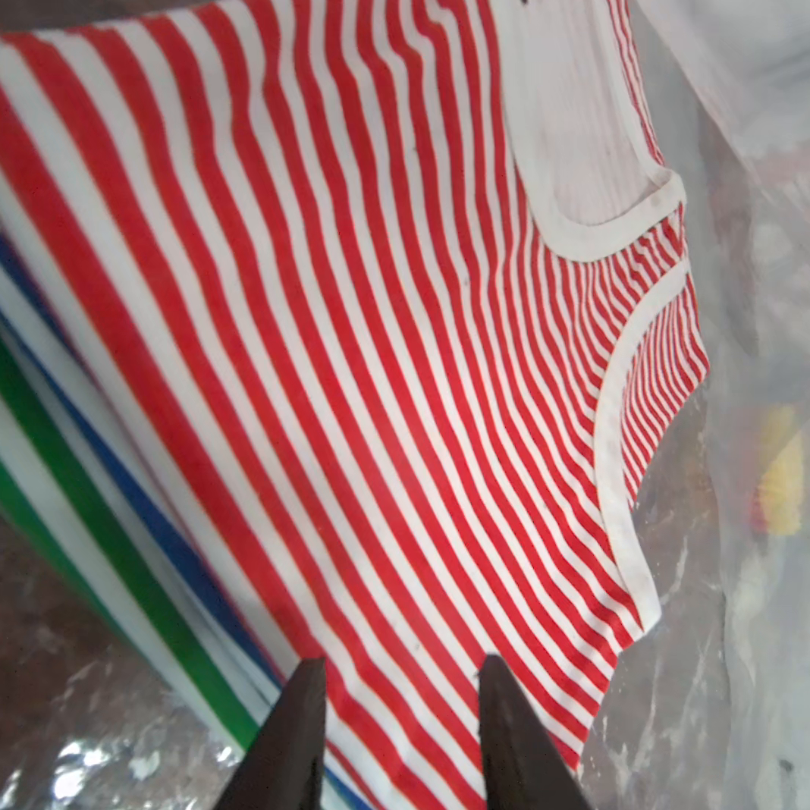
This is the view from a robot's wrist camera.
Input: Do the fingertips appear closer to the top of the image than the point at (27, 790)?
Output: Yes.
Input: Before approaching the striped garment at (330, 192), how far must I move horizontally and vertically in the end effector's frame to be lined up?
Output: Left by 17 millimetres and up by 73 millimetres.
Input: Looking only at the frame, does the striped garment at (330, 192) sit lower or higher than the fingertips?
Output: Higher.
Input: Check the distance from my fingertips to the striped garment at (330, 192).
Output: ~103 millimetres.
